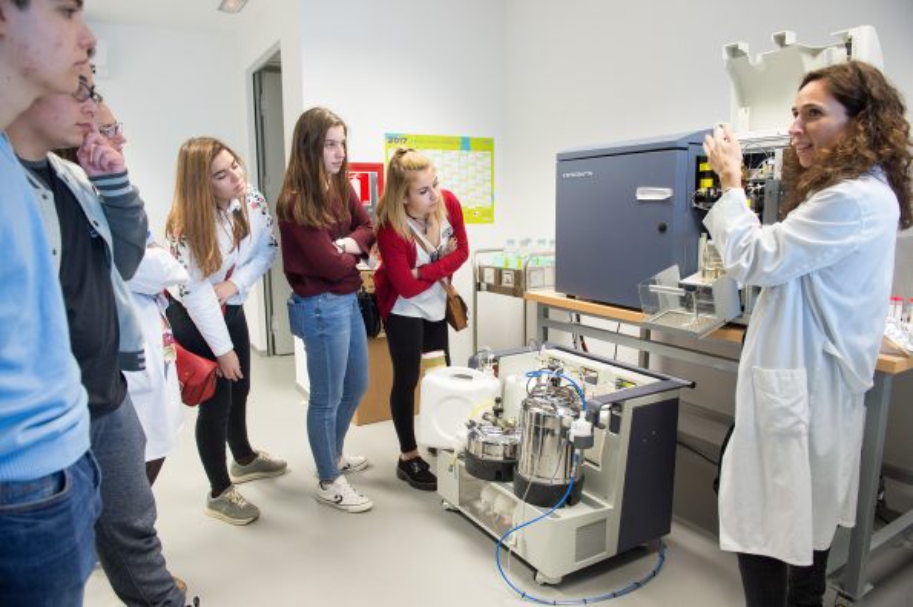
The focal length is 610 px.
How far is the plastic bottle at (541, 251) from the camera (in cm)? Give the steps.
Opposite edges: (541, 238), (541, 265)
Actual span ≈ 14.5 cm
Apparent span = 265 − 238 = 27 px
Depth = focal length × actual span ÷ apparent span = 610 × 14.5 ÷ 27 = 327.6 cm
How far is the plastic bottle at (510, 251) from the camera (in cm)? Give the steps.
Opposite edges: (510, 238), (509, 268)
Actual span ≈ 15.9 cm
Apparent span = √((510 − 509)² + (268 − 238)²) = 30 px
Depth = focal length × actual span ÷ apparent span = 610 × 15.9 ÷ 30 = 323.3 cm
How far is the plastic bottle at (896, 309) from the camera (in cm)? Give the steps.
Opposite edges: (897, 295), (897, 323)
Actual span ≈ 8.5 cm
Apparent span = 323 − 295 = 28 px
Depth = focal length × actual span ÷ apparent span = 610 × 8.5 ÷ 28 = 185.2 cm
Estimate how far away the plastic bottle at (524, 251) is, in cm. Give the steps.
Opposite edges: (525, 237), (522, 269)
Actual span ≈ 17.5 cm
Apparent span = √((525 − 522)² + (269 − 237)²) = 32 px
Depth = focal length × actual span ÷ apparent span = 610 × 17.5 ÷ 32 = 333.6 cm
